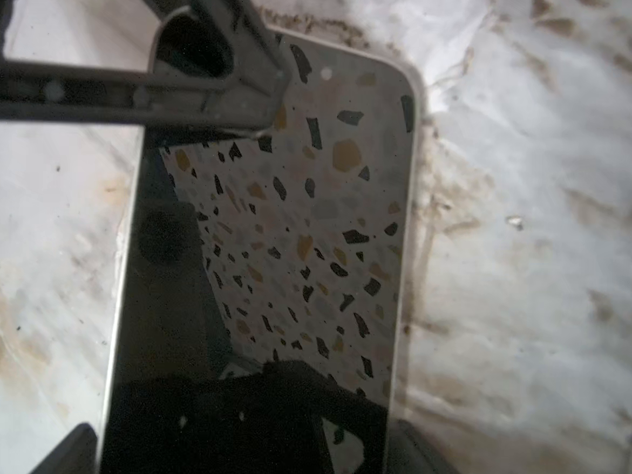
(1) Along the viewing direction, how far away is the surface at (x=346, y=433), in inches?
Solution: Roughly 4 in.
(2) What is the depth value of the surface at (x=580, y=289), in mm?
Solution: The camera is 102 mm from the surface at (x=580, y=289).
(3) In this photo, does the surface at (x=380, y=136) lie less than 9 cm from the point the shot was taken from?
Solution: no
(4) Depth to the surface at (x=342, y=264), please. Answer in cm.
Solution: About 11 cm.
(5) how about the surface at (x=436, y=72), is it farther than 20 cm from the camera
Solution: no
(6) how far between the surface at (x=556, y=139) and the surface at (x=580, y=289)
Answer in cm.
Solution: They're about 4 cm apart.
